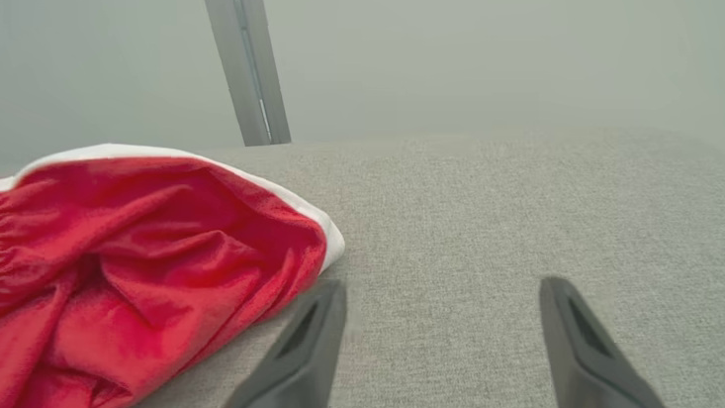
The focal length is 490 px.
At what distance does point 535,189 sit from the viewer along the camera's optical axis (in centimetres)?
34.7

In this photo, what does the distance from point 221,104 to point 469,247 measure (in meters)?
0.582

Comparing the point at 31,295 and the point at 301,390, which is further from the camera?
the point at 31,295

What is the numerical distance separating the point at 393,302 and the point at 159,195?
12.1cm

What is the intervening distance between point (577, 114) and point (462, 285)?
1.974 ft

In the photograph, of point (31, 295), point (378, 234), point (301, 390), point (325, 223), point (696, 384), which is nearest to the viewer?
point (301, 390)

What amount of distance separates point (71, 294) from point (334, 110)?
60.0 cm

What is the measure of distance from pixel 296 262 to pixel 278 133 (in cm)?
58.2

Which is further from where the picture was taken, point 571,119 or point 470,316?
point 571,119

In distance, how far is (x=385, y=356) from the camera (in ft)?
0.736

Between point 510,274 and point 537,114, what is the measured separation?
1.853ft

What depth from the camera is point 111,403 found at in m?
0.200

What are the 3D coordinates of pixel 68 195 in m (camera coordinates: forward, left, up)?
(0.222, 0.123, 0.003)

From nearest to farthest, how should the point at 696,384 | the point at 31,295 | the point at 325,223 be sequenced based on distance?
the point at 696,384, the point at 31,295, the point at 325,223

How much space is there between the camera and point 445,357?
0.724 feet

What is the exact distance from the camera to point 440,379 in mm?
210

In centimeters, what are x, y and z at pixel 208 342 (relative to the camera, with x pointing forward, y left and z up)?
(22.2, 6.8, -6.2)

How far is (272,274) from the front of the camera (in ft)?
0.828

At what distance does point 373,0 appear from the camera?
703 mm

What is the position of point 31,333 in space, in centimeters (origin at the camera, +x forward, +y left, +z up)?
(20.8, 13.4, -5.3)

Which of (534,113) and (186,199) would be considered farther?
(534,113)

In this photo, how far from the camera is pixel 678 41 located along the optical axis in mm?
693

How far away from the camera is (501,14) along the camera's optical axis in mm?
698
